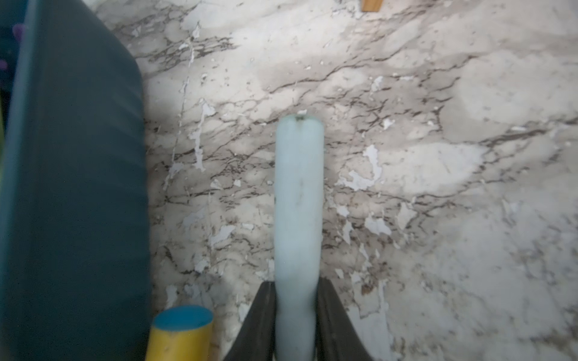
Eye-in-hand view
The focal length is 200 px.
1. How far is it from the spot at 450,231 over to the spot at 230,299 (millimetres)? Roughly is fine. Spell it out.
one hundred fourteen millimetres
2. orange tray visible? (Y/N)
N
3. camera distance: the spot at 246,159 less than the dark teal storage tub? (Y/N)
N
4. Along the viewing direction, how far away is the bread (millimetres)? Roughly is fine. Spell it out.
bread not found
